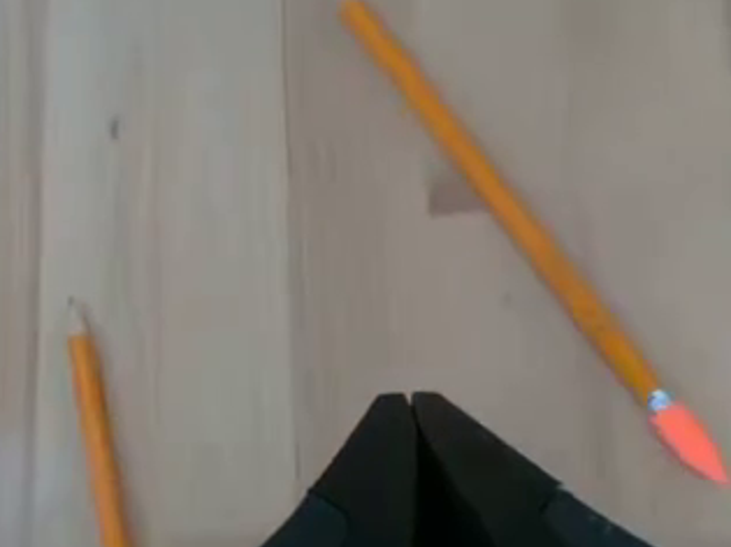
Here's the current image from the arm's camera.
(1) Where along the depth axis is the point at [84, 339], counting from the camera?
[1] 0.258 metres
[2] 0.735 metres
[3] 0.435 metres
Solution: 1
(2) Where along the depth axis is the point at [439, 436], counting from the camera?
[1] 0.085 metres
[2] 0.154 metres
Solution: 1
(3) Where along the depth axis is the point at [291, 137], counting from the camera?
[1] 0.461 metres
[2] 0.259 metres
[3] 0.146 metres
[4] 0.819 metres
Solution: 2
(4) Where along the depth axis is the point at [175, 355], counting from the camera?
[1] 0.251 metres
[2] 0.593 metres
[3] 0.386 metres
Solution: 1
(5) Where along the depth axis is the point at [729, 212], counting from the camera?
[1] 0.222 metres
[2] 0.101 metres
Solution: 1
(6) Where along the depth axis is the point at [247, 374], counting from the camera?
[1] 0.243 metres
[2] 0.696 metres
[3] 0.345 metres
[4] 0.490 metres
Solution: 1
